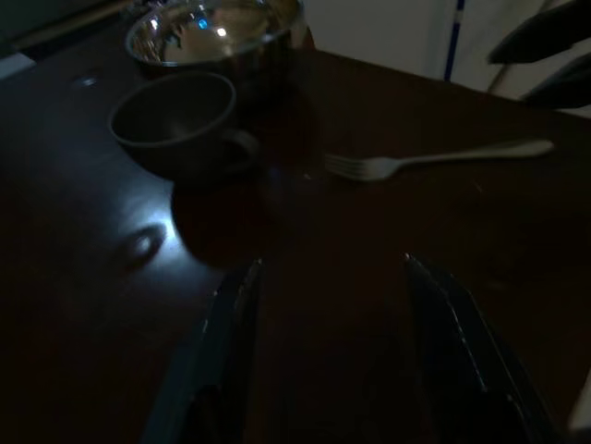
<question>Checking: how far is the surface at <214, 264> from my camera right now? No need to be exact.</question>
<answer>26 centimeters or so.</answer>
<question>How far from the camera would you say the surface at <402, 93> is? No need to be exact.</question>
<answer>37 centimeters.</answer>
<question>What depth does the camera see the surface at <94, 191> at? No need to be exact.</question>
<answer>33 centimeters, roughly.</answer>
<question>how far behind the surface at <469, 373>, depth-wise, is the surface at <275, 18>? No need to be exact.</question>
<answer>My estimate is 33 centimeters.</answer>
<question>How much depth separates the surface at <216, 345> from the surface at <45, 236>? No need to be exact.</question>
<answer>About 23 centimeters.</answer>
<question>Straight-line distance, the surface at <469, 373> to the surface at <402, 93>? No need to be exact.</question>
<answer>That's roughly 34 centimeters.</answer>
